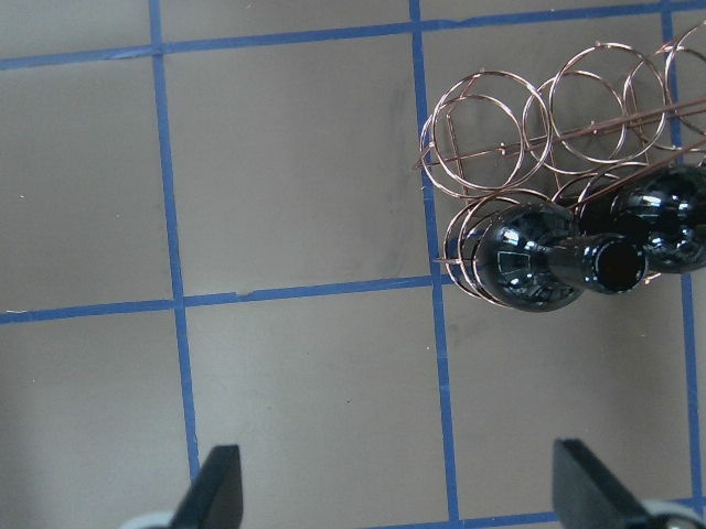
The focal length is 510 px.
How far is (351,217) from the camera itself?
1.584ft

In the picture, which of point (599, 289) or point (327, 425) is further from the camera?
point (327, 425)

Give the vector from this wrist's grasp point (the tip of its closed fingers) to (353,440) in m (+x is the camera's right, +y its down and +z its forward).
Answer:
(-0.016, 0.113, 0.331)

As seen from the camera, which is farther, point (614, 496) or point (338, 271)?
point (338, 271)

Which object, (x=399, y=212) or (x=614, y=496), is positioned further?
(x=399, y=212)

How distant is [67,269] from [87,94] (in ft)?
0.545

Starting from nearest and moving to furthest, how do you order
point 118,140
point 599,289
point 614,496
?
point 614,496, point 599,289, point 118,140

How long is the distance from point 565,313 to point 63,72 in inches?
20.70

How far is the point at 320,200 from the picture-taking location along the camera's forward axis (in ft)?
1.581

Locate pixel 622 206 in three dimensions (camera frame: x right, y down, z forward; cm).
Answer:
(17.5, -3.6, 33.9)

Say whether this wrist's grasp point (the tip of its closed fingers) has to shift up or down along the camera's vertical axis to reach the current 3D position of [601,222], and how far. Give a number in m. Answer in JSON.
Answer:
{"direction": "up", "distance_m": 0.087}

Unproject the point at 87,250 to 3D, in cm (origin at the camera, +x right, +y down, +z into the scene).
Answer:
(-25.7, -1.0, 48.2)

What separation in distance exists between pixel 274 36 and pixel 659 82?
36.5cm

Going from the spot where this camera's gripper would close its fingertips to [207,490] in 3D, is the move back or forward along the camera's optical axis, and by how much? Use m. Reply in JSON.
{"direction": "back", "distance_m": 0.042}

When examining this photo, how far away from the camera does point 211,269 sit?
48.4 cm

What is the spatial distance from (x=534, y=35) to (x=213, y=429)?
48.2cm

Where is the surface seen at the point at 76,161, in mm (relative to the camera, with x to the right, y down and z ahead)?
(-266, -94, 479)

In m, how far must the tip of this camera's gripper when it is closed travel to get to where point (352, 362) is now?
0.331

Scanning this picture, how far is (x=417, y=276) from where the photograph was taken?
0.485 metres

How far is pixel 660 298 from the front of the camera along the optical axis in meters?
0.487

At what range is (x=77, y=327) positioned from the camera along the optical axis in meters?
0.485

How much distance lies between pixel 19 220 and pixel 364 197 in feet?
1.075

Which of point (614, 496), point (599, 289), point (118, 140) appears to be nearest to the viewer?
point (614, 496)

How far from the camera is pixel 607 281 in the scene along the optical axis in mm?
228

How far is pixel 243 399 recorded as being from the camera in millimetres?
489

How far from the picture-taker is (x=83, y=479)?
0.491 meters

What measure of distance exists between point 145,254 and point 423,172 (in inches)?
10.79
